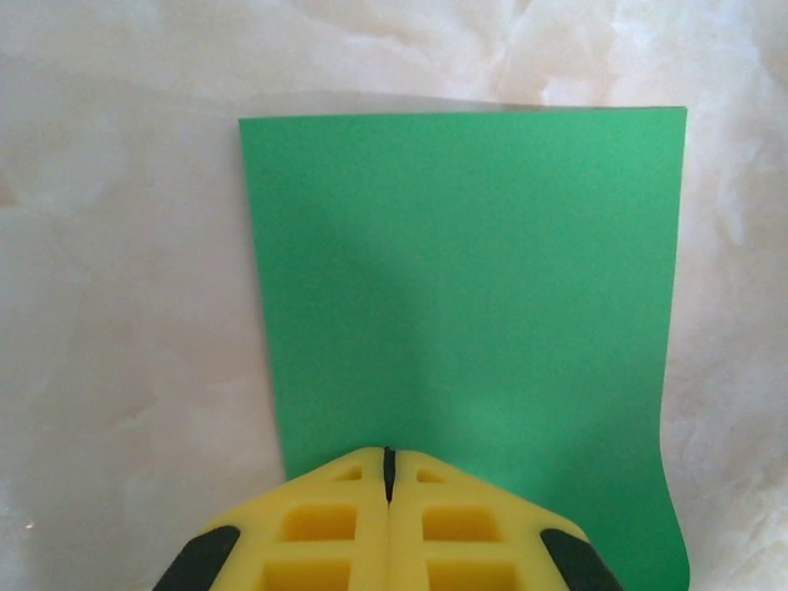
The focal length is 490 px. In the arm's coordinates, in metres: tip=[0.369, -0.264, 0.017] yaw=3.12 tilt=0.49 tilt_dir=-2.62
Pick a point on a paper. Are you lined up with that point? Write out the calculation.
Paper: at (467, 283)
Where the gripper would land: (385, 470)
Error right in the image: about 0.016 m
Error up in the image: about 0.036 m
Image right, in the arm's axes = (cos(yaw), sin(yaw)) = (cos(3.12), sin(3.12)) = (-1.000, 0.022)
Image up, in the arm's axes = (-sin(yaw), cos(yaw)) = (-0.022, -1.000)
Move = error right * image right + error up * image up = 0.016 * (-1.000, 0.022) + 0.036 * (-0.022, -1.000) = (-0.017, -0.036) m
Target = tip + move = (0.369, -0.264) + (-0.017, -0.036) = (0.352, -0.300) m
Length of the move = sqrt((-0.017)^2 + (-0.036)^2) = 0.040 m
Lined up (within 0.02 m)? 0.040 >= 0.02, so no
